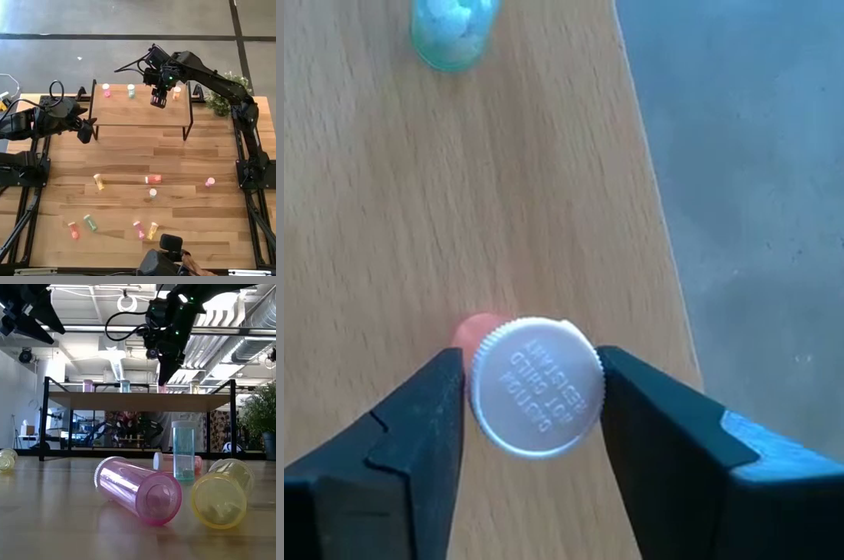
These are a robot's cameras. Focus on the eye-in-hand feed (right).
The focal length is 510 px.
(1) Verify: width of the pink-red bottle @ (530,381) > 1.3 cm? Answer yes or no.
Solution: Yes.
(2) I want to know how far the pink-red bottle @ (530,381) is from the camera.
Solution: Approx. 9.4 cm.
